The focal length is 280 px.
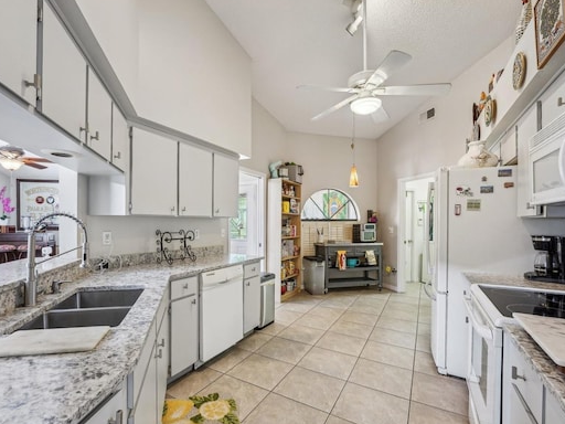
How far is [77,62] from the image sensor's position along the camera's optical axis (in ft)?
4.24

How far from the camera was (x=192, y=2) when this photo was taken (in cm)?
248

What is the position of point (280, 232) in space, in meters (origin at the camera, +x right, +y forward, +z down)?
(-0.05, 4.45, 0.34)

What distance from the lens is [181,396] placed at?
1947 millimetres

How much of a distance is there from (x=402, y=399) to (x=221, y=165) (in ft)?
8.73

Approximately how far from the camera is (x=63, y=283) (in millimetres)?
1587

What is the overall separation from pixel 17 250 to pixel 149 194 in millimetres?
1605

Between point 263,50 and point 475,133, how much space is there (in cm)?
253

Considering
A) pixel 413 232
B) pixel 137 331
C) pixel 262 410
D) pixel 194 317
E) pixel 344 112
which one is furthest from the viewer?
pixel 413 232

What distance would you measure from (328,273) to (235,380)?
131 inches

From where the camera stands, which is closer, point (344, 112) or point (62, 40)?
point (62, 40)

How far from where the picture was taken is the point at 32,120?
102cm

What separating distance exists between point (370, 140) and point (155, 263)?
16.5ft

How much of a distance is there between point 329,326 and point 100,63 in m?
3.39

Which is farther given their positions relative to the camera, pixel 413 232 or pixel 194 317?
pixel 413 232

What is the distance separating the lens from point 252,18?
276cm

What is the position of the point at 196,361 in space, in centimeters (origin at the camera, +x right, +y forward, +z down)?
(-73, 227, 127)

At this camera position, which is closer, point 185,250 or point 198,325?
point 198,325

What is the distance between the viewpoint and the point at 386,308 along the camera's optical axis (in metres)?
4.29

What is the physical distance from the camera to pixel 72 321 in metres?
1.34

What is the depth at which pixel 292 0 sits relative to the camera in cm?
251

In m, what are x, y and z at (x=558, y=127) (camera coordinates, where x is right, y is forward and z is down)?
(1.36, 1.53, -0.41)

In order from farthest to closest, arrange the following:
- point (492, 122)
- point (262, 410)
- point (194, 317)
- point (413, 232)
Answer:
1. point (413, 232)
2. point (492, 122)
3. point (194, 317)
4. point (262, 410)
